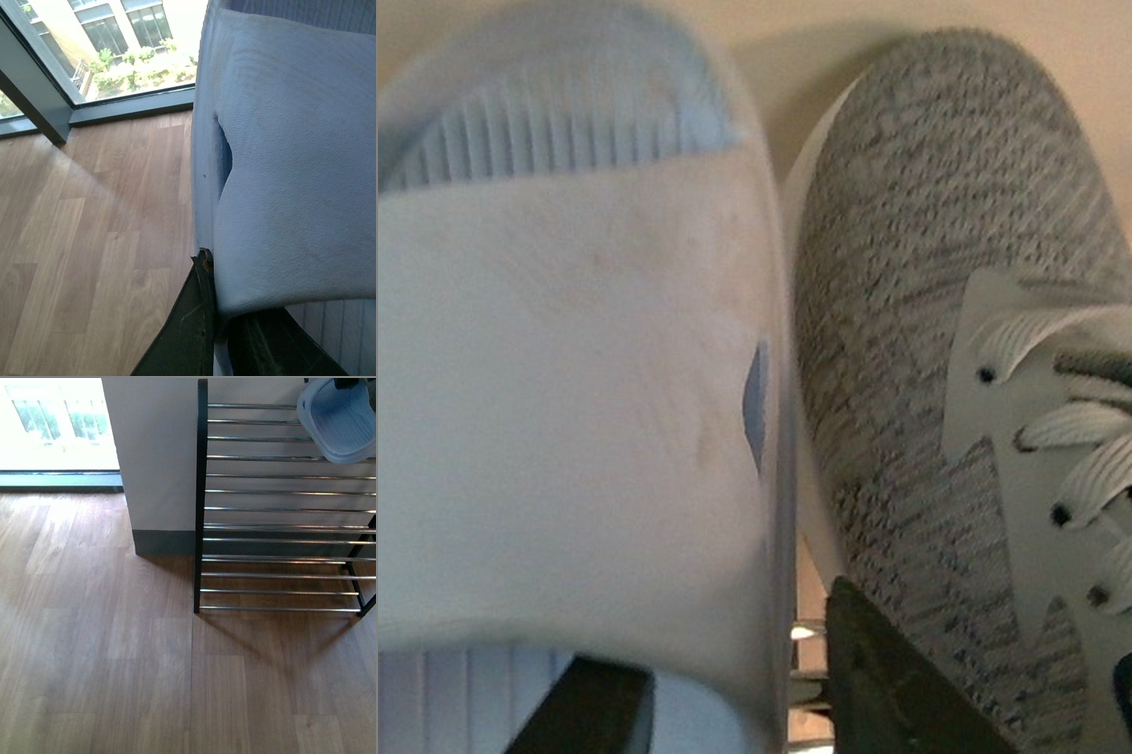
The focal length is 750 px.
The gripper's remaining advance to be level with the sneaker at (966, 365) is five centimetres.
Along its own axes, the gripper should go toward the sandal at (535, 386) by three centimetres left and three centimetres up.
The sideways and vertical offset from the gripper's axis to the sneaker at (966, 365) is four centimetres right and one centimetre up.
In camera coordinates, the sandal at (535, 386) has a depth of nine centimetres.
